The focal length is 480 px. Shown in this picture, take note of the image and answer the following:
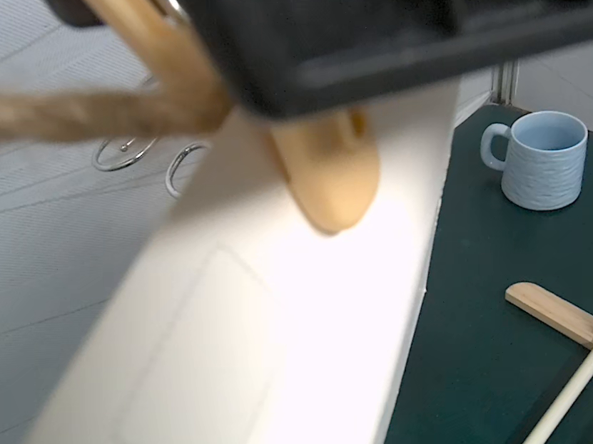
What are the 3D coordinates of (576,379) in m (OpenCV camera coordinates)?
(0.261, 0.137, 0.409)

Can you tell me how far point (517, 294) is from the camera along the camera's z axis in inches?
20.10

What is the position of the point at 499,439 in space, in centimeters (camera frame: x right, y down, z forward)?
(18.8, 18.9, 41.0)

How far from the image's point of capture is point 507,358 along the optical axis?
0.467 metres

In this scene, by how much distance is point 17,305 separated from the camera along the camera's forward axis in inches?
17.75

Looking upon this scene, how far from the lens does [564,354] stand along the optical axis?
0.455 meters

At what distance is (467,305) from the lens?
52.9cm

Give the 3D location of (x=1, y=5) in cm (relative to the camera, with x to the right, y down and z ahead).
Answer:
(-20.3, -13.9, 37.8)

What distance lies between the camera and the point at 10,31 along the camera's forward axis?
0.386 metres

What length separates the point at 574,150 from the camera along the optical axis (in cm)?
56.2

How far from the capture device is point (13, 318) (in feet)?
1.487

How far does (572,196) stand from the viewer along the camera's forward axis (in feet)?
1.970
